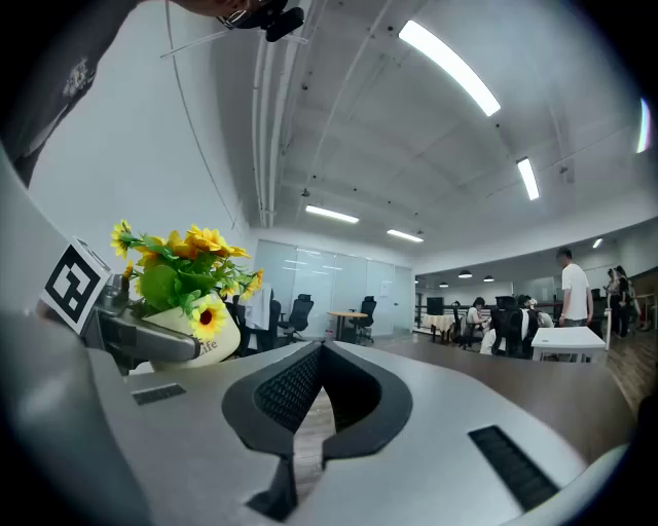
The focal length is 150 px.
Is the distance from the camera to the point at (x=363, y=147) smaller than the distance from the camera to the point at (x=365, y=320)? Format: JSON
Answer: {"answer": true}
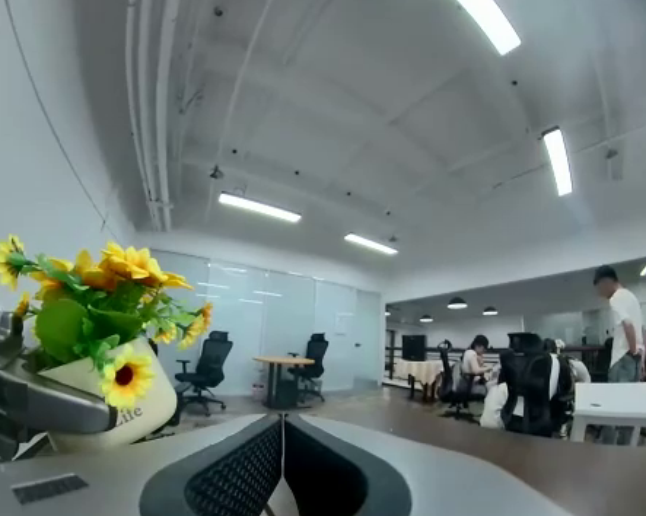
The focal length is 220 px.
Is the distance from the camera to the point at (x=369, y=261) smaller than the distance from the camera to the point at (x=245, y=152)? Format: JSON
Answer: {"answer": false}
